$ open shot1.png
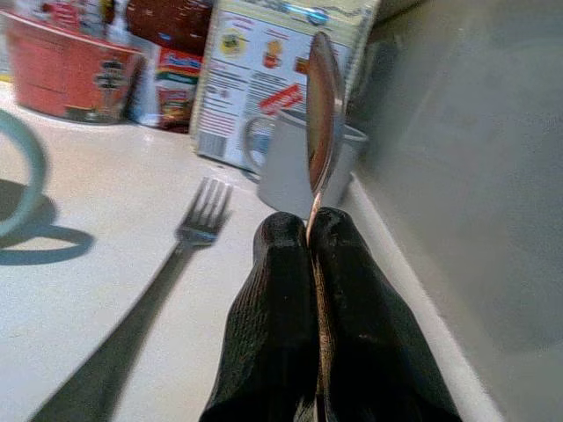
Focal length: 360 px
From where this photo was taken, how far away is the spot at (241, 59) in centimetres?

~34.2 cm

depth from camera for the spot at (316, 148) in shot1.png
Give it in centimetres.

~12.1 cm

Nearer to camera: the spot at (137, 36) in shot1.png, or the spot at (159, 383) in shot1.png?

the spot at (159, 383) in shot1.png

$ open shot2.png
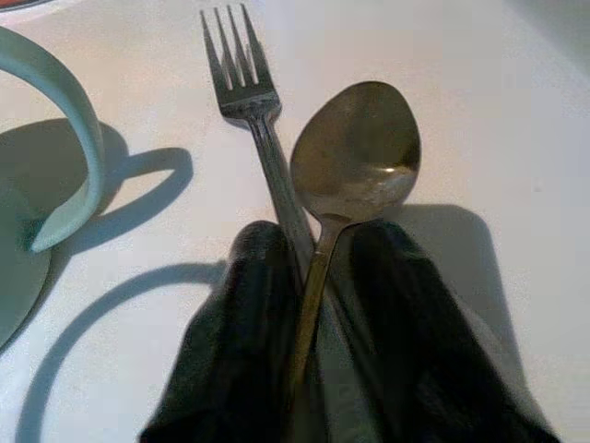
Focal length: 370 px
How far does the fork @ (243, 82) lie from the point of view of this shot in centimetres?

~16.0 cm

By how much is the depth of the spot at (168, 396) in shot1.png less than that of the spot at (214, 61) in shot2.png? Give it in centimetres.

5.3 cm

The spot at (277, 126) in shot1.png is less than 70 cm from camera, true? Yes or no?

yes

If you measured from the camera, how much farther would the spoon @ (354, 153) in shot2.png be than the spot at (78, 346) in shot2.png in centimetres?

~2.7 cm

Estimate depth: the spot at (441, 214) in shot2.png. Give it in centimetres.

~11.4 cm

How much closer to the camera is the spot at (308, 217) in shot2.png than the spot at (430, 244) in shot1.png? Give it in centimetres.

6.1 cm

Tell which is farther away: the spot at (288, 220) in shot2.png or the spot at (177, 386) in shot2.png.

the spot at (288, 220) in shot2.png

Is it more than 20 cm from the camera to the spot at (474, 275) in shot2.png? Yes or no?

no

